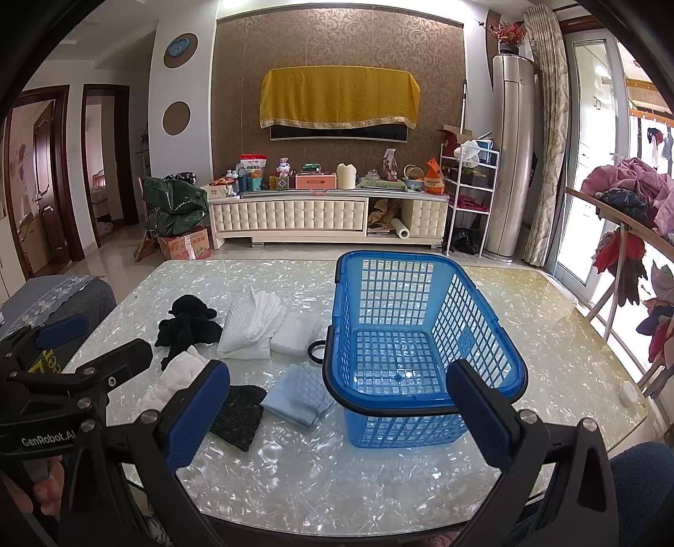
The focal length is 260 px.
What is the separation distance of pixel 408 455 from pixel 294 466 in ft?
0.407

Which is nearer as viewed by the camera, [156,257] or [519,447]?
[519,447]

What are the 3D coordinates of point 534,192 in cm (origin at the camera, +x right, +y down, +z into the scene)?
(154.8, -74.2, 151.2)

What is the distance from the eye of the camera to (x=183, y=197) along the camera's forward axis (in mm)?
1420

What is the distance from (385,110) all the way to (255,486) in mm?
2014

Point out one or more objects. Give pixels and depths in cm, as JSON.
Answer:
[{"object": "blue basket", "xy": [421, 337], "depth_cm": 40.1}, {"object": "worktop", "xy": [548, 320], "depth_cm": 43.0}]

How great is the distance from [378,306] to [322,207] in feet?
4.495

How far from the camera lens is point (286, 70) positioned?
1340 millimetres

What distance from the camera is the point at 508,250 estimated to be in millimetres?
1695

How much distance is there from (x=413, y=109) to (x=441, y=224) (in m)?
0.886

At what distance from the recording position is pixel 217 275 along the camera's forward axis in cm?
57.0

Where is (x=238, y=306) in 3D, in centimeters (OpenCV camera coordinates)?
(-16.7, 3.3, 40.8)

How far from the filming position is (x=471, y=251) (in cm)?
176.1

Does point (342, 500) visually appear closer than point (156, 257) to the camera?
Yes

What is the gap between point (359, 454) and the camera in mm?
238

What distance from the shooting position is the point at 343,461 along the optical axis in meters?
0.231

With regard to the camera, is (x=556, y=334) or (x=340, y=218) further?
(x=340, y=218)

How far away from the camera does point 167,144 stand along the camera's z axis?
1591 millimetres
